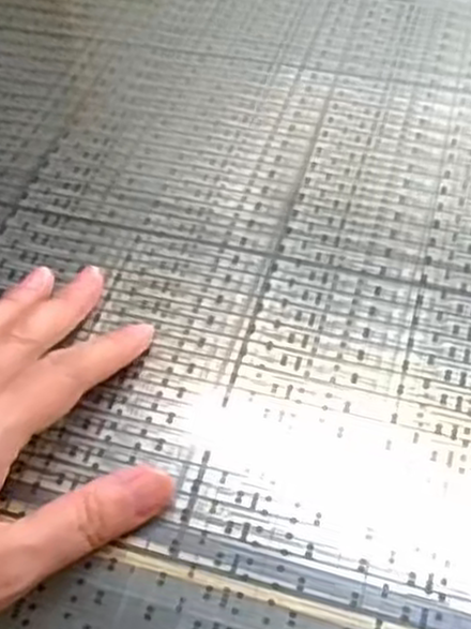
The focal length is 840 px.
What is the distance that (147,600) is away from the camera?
26.7cm

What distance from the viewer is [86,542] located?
0.267 meters

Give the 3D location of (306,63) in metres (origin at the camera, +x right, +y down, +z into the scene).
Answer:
(0.038, -0.133, 0.441)

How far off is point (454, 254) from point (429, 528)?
0.408ft

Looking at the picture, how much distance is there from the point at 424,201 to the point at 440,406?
0.109 meters

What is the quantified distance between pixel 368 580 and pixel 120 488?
0.275 feet

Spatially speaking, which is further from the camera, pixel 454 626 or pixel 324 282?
pixel 324 282

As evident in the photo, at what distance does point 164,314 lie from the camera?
33.6 centimetres

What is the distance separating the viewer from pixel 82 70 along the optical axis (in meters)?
0.448

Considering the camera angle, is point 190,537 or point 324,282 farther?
point 324,282

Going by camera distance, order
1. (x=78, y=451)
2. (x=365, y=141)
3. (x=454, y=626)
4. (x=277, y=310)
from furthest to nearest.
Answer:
1. (x=365, y=141)
2. (x=277, y=310)
3. (x=78, y=451)
4. (x=454, y=626)

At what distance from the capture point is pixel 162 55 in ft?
1.488

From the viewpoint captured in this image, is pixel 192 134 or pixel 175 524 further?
pixel 192 134

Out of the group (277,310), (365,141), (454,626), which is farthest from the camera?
(365,141)

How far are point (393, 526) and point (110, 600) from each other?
0.094m

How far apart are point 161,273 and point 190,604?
5.43 inches

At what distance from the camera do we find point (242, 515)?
28.3 cm

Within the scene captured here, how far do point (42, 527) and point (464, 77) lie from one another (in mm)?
313

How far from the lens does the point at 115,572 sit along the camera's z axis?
0.898 feet

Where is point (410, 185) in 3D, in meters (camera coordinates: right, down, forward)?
(0.080, -0.059, 0.380)

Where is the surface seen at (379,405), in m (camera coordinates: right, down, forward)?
(0.052, 0.033, 0.306)

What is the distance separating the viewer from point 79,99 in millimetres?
429

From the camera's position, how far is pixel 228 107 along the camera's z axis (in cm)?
42.1
